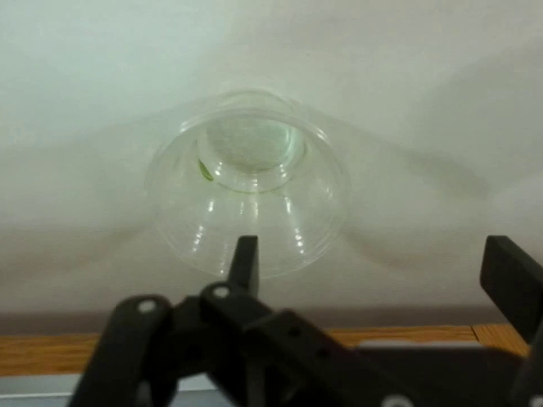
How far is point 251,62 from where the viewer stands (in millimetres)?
231

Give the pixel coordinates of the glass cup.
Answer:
(249, 210)

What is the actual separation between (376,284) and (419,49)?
0.189 m

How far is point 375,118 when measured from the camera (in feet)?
0.827

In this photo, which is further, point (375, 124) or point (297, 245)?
point (297, 245)

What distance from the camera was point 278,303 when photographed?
1.146 feet

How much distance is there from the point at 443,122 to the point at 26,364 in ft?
0.913

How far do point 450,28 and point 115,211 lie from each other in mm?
237

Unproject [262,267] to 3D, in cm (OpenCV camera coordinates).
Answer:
(-0.6, 4.4, 28.9)

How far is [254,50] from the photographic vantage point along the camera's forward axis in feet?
0.747

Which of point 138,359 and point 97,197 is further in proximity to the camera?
point 97,197

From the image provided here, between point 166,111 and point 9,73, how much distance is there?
0.083 metres

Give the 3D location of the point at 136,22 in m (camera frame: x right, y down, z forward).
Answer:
(-0.070, -0.094, 0.219)

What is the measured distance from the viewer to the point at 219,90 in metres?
0.241

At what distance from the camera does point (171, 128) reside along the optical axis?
254 millimetres

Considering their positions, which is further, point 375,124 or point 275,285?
point 275,285

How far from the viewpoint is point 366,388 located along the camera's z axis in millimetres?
71

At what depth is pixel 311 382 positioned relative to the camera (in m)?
0.078
